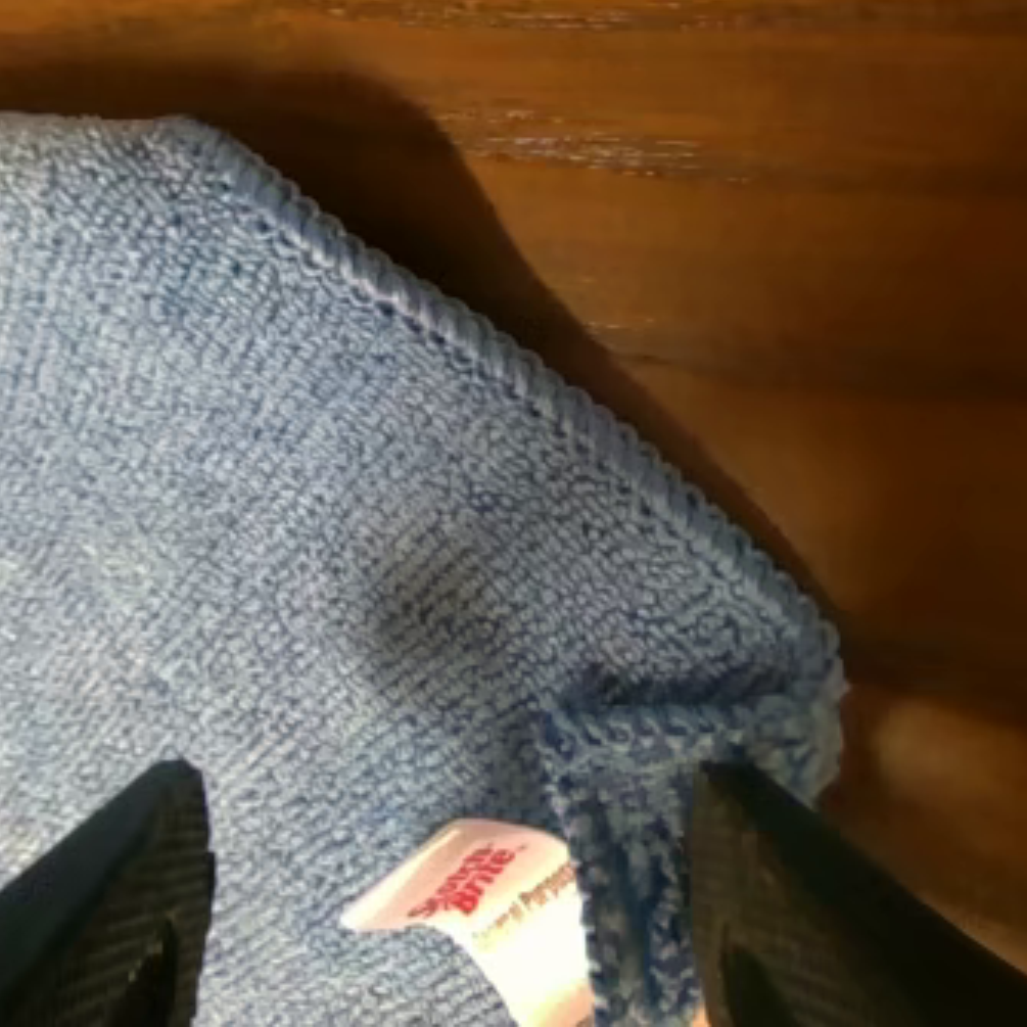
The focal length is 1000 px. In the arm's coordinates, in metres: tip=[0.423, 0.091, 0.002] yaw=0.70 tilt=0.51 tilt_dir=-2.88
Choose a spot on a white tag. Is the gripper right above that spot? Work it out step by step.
White tag: at (485, 884)
Where the gripper would land: (478, 789)
Offset right in the picture ≈ 0.002 m
Offset up in the picture ≈ -0.011 m
Picture right, in the arm's axes = (cos(yaw), sin(yaw)) = (cos(0.70), sin(0.70)) = (0.765, 0.644)
Picture up, in the arm's axes = (-sin(yaw), cos(yaw)) = (-0.644, 0.765)
Move = offset right × picture right + offset up × picture up = 0.002 × (0.765, 0.644) + (-0.011) × (-0.644, 0.765) = (0.009, -0.007) m
Goal = tip + move = (0.423, 0.091) + (0.009, -0.007) = (0.432, 0.084) m
Distance to move = √(0.009² + (-0.007)²) = 0.011 m
Lined up (within 0.02 m)? 0.011 < 0.02, so yes
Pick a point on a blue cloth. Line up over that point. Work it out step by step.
Blue cloth: at (13, 485)
Where the gripper would land: (478, 789)
Offset right in the picture ≈ -0.064 m
Offset up in the picture ≈ 0.025 m
Picture right, in the arm's axes = (cos(yaw), sin(yaw)) = (cos(0.70), sin(0.70)) = (0.765, 0.644)
Picture up, in the arm's axes = (-sin(yaw), cos(yaw)) = (-0.644, 0.765)
Move = offset right × picture right + offset up × picture up = -0.064 × (0.765, 0.644) + 0.025 × (-0.644, 0.765) = (-0.065, -0.022) m
Goal = tip + move = (0.423, 0.091) + (-0.065, -0.022) = (0.358, 0.069) m
Distance to move = √((-0.065)² + (-0.022)²) = 0.069 m
Lined up before moving (within 0.02 m)? 0.069 ≥ 0.02, so no
